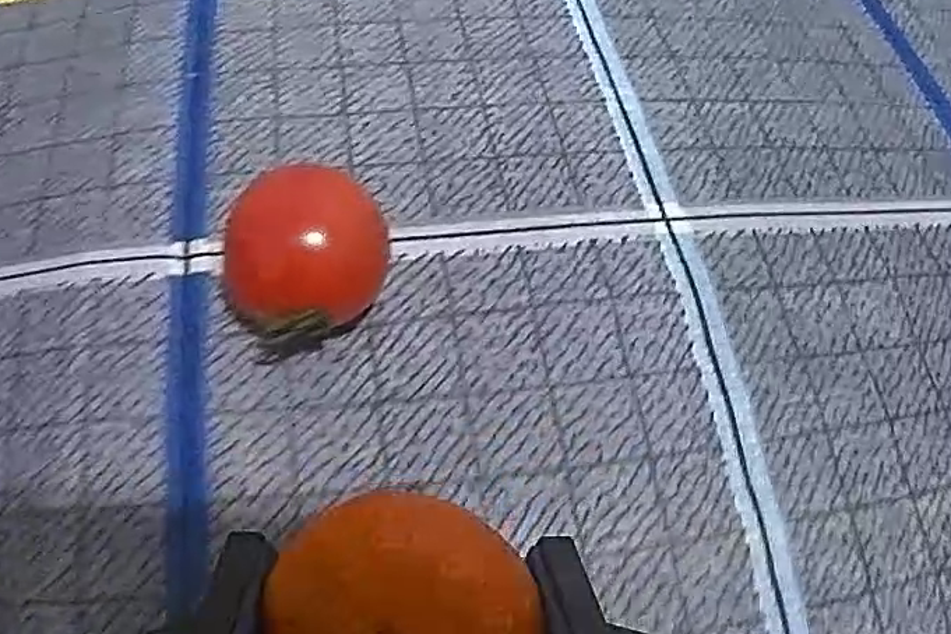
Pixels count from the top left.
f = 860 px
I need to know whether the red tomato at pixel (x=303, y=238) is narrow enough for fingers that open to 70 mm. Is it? yes
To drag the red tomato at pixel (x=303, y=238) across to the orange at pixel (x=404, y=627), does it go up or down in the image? down
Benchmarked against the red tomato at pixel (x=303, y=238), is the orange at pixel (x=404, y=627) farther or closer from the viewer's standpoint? closer
